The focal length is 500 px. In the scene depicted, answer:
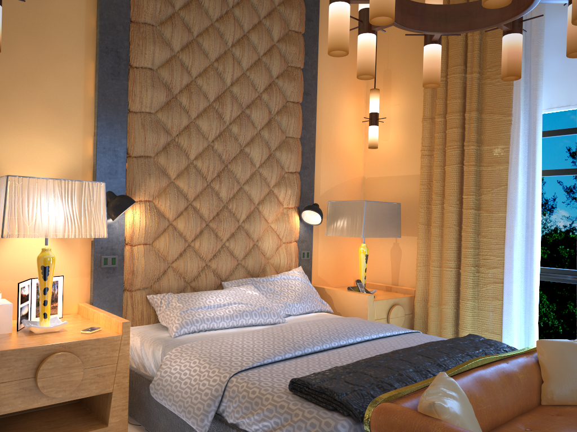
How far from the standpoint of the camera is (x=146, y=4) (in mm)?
3268

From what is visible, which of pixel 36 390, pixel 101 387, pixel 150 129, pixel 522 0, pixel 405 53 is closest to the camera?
pixel 522 0

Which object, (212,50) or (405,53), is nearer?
(212,50)

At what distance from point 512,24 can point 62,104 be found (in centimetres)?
253

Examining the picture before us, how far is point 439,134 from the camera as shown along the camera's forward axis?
3988mm

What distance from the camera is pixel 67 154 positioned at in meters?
3.07

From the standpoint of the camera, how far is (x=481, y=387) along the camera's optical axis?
2154 mm

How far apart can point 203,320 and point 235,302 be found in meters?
0.31

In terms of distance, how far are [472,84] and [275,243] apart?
1.96 metres

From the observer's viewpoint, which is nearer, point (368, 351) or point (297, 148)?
point (368, 351)

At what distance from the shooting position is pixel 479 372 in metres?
2.22

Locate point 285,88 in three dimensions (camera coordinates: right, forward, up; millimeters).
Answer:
(-21, 4085, 1129)

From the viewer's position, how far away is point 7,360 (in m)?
2.26

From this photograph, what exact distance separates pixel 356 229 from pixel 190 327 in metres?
1.61

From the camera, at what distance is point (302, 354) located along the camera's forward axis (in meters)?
2.62

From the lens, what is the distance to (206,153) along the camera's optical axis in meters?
3.61

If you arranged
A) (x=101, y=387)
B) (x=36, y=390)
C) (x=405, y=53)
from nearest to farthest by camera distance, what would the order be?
1. (x=36, y=390)
2. (x=101, y=387)
3. (x=405, y=53)

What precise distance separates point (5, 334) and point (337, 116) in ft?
10.6

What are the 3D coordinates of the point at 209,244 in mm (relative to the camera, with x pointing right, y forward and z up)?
(-576, 3632, -135)

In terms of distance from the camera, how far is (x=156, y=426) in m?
2.72

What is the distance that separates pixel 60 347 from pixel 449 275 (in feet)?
9.17

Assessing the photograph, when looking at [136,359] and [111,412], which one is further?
[136,359]

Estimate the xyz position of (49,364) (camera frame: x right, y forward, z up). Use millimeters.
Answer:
(-1123, 2351, -652)
